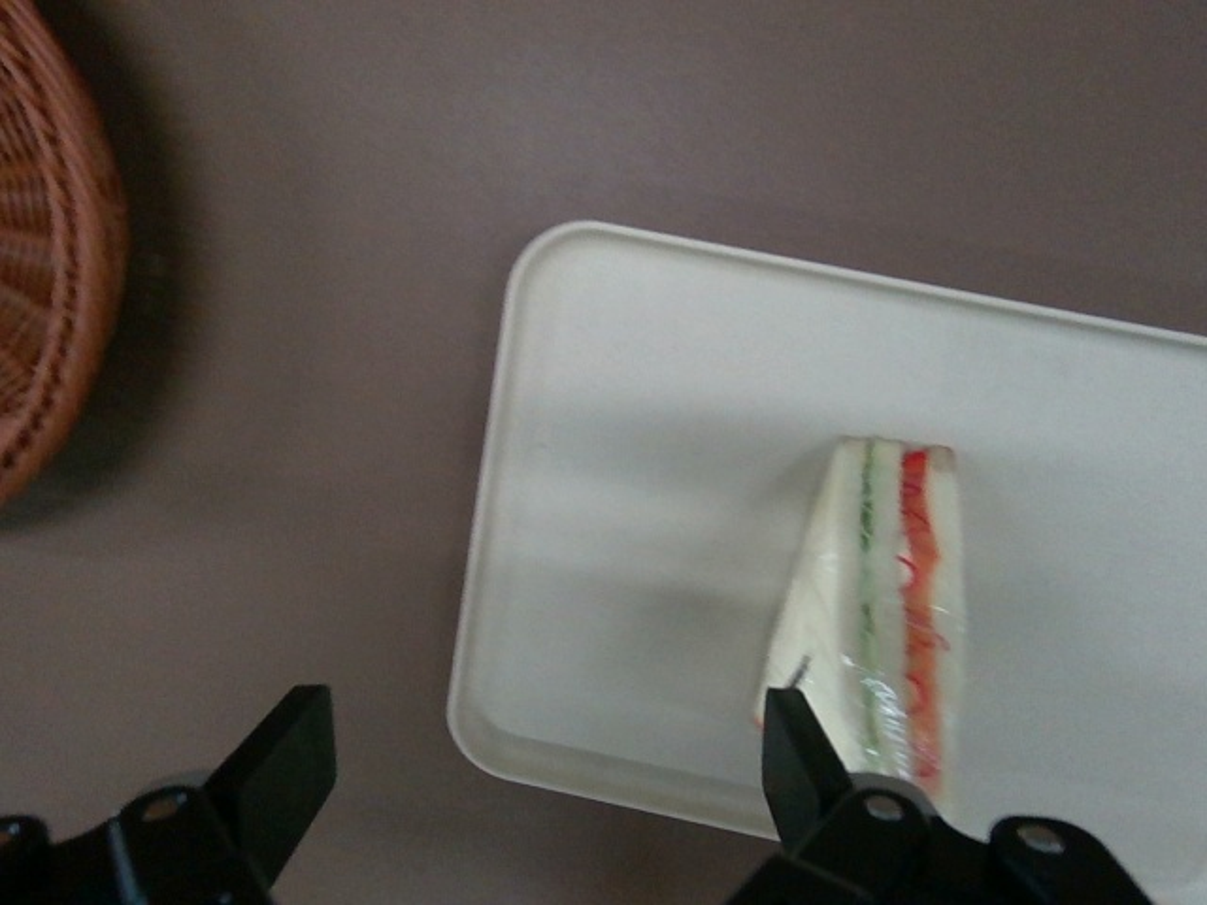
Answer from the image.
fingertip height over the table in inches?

The drop is 6.7 inches.

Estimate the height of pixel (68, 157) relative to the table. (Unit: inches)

It's 2.2 inches up.

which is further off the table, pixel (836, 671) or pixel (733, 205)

It's pixel (836, 671).

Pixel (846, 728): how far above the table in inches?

It's 3.1 inches up.

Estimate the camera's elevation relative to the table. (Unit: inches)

It's 12.4 inches up.

